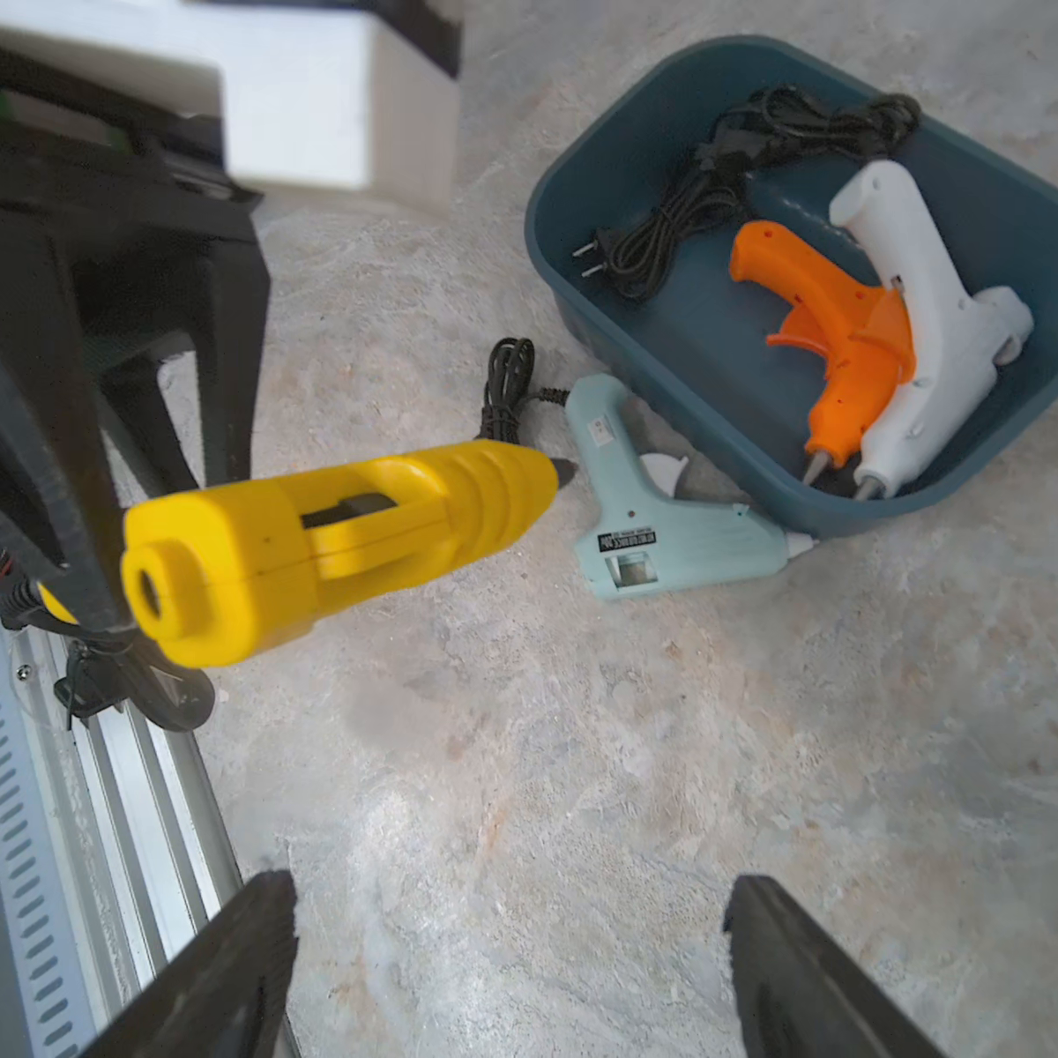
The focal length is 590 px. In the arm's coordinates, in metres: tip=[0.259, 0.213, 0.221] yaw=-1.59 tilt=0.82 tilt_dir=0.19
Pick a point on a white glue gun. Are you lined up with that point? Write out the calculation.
White glue gun: pixel (966, 332)
Spot straight below the gripper: (604, 820)
Error right in the image: about 0.173 m
Error up in the image: about 0.195 m
Image right, in the arm's axes = (cos(yaw), sin(yaw)) = (cos(-1.59), sin(-1.59)) = (-0.019, -1.000)
Image up, in the arm's axes = (-sin(yaw), cos(yaw)) = (1.000, -0.019)
Move = error right * image right + error up * image up = 0.173 * (-0.019, -1.000) + 0.195 * (1.000, -0.019) = (0.192, -0.177) m
Goal = tip + move = (0.259, 0.213) + (0.192, -0.177) = (0.451, 0.036) m
Distance to move = sqrt(0.192^2 + (-0.177)^2) = 0.261 m
Lined up (within 0.02 m)? 0.261 >= 0.02, so no
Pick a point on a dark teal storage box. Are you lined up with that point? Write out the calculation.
Dark teal storage box: pixel (737, 391)
Spot straight below the gripper: (604, 820)
Error right in the image: about 0.083 m
Error up in the image: about 0.210 m
Image right, in the arm's axes = (cos(yaw), sin(yaw)) = (cos(-1.59), sin(-1.59)) = (-0.019, -1.000)
Image up, in the arm's axes = (-sin(yaw), cos(yaw)) = (1.000, -0.019)
Move = error right * image right + error up * image up = 0.083 * (-0.019, -1.000) + 0.210 * (1.000, -0.019) = (0.208, -0.087) m
Goal = tip + move = (0.259, 0.213) + (0.208, -0.087) = (0.467, 0.126) m
Distance to move = sqrt(0.208^2 + (-0.087)^2) = 0.225 m
Lined up (within 0.02 m)? 0.225 >= 0.02, so no
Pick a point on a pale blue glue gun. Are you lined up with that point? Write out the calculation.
Pale blue glue gun: pixel (660, 545)
Spot straight below the gripper: (604, 820)
Error right in the image: about 0.035 m
Error up in the image: about 0.121 m
Image right, in the arm's axes = (cos(yaw), sin(yaw)) = (cos(-1.59), sin(-1.59)) = (-0.019, -1.000)
Image up, in the arm's axes = (-sin(yaw), cos(yaw)) = (1.000, -0.019)
Move = error right * image right + error up * image up = 0.035 * (-0.019, -1.000) + 0.121 * (1.000, -0.019) = (0.120, -0.037) m
Goal = tip + move = (0.259, 0.213) + (0.120, -0.037) = (0.379, 0.176) m
Distance to move = sqrt(0.120^2 + (-0.037)^2) = 0.126 m
Lined up (within 0.02 m)? 0.126 >= 0.02, so no
